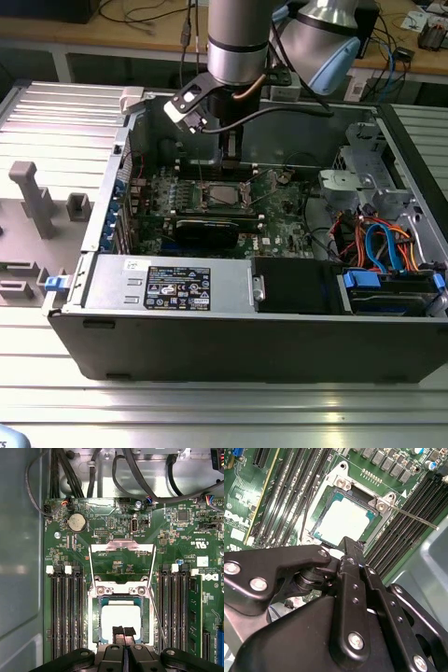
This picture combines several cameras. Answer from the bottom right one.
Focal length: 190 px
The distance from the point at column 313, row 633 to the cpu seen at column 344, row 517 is 0.143 metres.
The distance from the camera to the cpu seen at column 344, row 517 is 0.190 metres.
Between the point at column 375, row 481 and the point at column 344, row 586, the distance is 0.131 metres.
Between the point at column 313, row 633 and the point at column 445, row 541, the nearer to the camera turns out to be the point at column 313, row 633.
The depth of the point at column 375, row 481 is 0.180 metres.
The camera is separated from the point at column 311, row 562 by 0.100 metres.
